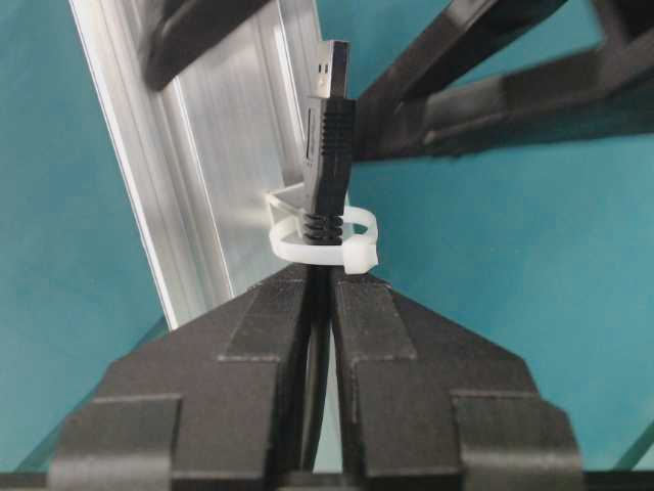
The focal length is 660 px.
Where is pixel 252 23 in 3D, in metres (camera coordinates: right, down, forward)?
(-0.019, -0.062, 0.178)

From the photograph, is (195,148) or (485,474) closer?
(485,474)

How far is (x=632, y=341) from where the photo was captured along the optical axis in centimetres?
30.6

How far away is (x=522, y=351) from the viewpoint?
0.929ft

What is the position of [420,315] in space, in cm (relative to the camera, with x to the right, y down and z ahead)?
(1.6, 1.0, 10.6)

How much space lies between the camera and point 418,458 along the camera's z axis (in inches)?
2.74

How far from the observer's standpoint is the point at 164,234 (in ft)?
0.612

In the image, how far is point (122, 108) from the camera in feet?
0.563

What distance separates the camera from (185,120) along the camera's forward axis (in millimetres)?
179

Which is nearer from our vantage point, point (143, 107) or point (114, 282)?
point (143, 107)

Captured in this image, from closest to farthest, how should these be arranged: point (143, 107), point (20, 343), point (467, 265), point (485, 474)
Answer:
point (485, 474) < point (143, 107) < point (20, 343) < point (467, 265)

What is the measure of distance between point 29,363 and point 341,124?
0.129 meters

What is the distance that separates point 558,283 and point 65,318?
193 mm

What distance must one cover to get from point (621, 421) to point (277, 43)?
0.252m

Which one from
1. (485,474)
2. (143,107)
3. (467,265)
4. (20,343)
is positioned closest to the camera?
(485,474)

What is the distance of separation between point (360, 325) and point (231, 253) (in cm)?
10.2

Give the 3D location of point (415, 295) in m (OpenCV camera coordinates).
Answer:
(0.035, 0.015, 0.254)

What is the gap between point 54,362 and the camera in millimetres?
209

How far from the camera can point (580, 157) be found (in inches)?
10.34

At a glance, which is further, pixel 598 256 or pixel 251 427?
pixel 598 256

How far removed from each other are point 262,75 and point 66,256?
80 millimetres

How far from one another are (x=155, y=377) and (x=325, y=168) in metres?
0.078

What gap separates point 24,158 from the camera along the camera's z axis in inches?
7.42
